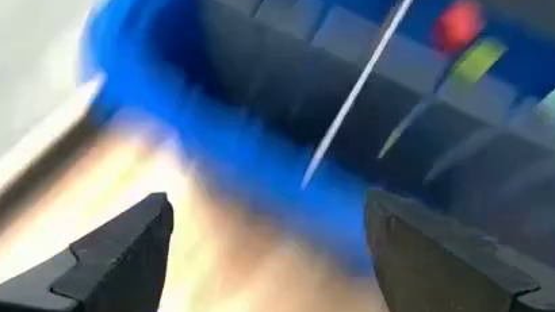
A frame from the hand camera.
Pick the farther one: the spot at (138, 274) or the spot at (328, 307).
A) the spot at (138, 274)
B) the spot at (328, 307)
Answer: B
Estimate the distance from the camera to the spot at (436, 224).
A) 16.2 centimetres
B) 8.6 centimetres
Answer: B
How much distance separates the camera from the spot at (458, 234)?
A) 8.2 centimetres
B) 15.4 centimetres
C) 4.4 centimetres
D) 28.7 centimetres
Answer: A
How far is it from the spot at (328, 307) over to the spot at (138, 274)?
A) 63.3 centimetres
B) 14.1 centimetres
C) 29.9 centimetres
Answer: C
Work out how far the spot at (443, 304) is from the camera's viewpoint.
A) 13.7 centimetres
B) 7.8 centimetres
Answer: B
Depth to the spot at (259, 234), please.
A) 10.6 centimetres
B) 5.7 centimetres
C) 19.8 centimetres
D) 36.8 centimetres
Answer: D
